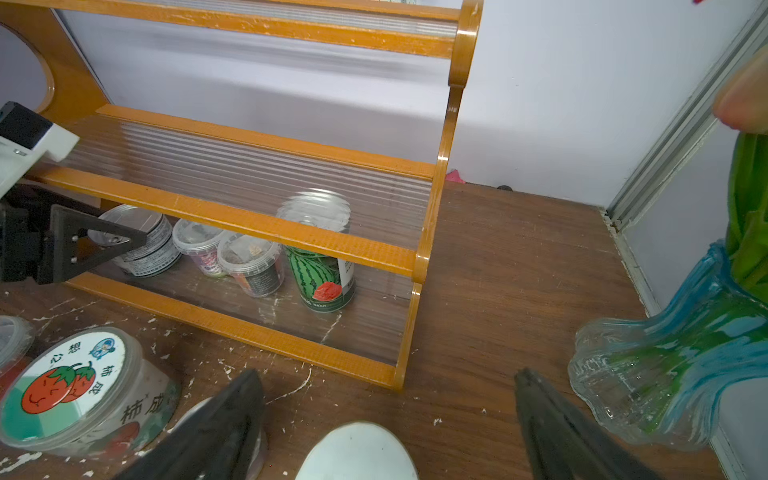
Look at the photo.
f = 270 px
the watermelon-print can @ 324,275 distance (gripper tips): 0.206 meters
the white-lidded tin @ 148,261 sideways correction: 0.313 meters left
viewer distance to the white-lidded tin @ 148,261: 0.351 meters
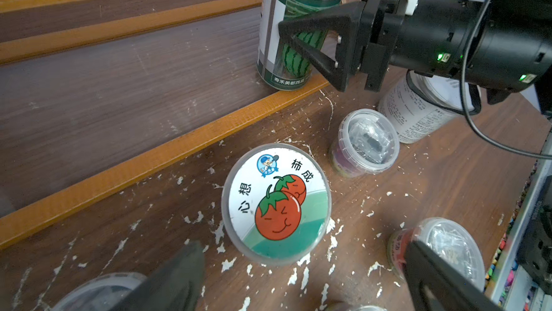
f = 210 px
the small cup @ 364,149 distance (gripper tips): 0.153 meters
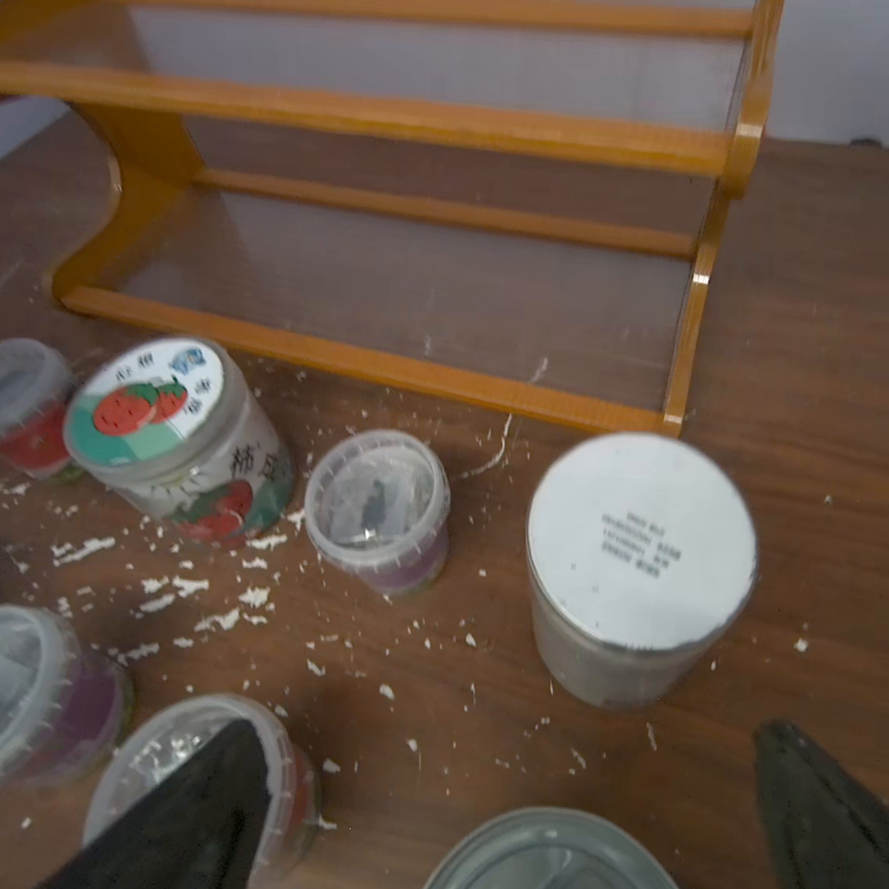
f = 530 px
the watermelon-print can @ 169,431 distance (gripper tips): 0.234 meters
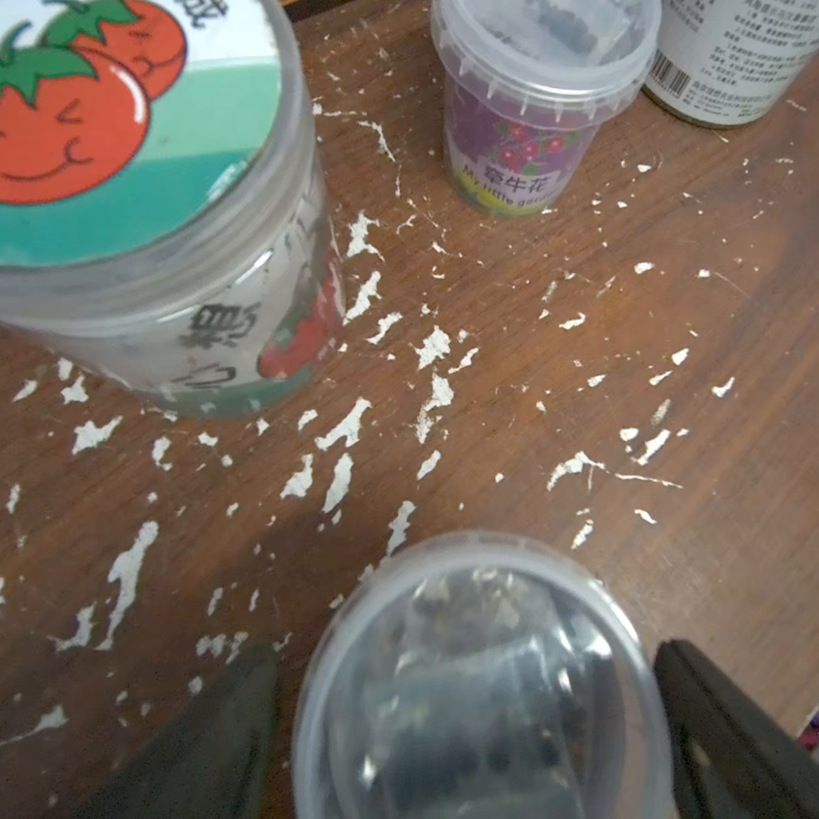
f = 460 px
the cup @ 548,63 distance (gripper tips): 0.147 meters
